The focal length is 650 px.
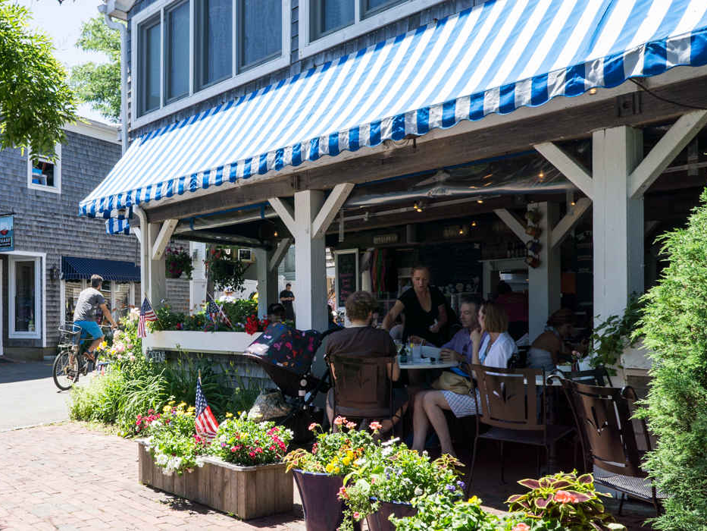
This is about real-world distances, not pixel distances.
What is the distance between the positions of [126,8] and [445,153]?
7.50 metres

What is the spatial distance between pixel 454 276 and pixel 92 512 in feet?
24.7

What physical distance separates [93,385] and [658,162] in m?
7.27

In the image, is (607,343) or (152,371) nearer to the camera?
(607,343)

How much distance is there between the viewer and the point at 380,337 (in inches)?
194

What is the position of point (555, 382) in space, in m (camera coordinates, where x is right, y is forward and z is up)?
(1.52, 4.83, -0.88)

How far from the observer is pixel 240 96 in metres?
8.40

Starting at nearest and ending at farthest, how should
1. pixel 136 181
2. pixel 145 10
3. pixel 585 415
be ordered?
pixel 585 415 < pixel 136 181 < pixel 145 10

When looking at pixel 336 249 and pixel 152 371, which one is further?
pixel 336 249

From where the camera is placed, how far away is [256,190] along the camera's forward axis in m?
7.35

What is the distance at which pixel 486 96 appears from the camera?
4370mm

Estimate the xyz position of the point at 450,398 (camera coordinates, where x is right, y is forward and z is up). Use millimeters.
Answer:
(777, 5157, -1066)

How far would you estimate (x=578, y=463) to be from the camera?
5.38 m

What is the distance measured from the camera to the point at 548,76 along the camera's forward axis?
13.2ft

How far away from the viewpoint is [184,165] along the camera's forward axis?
749 centimetres

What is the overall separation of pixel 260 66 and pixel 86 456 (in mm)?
4908

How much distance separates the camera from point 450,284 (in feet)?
36.6

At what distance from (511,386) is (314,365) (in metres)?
2.60

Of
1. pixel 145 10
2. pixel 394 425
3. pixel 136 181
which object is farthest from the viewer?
pixel 145 10

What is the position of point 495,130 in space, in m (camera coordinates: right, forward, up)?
(1.14, 5.12, 1.07)

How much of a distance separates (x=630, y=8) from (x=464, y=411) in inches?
122

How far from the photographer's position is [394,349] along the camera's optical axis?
4.96 m
